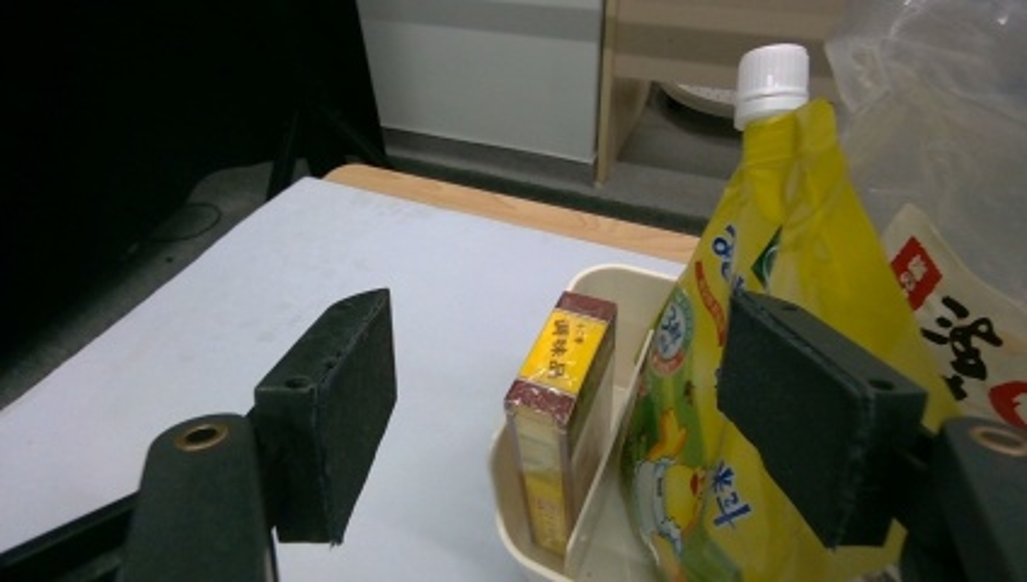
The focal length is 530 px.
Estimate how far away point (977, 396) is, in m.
0.128
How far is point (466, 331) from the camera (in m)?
0.370
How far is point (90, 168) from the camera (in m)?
1.185
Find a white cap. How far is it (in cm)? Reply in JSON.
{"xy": [771, 93], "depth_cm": 16.1}
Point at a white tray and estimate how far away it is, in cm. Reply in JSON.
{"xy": [609, 556], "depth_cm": 25.5}
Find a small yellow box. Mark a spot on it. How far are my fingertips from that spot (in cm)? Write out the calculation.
Where the fingertips would meet: at (553, 331), depth ~ 11.2 cm
Small yellow box: at (558, 403), depth ~ 18.0 cm
Ahead = object depth - fingertip depth = 18.0 - 11.2 = 6.8 cm
Right of the fingertips ~ 0.7 cm
Down from the fingertips ~ 3.0 cm
Straight-line distance = sqrt(ahead**2 + right**2 + down**2) = sqrt(6.8**2 + 0.7**2 + 3.0**2) = 7.5 cm
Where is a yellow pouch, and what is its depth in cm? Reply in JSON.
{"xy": [790, 246], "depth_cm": 14.2}
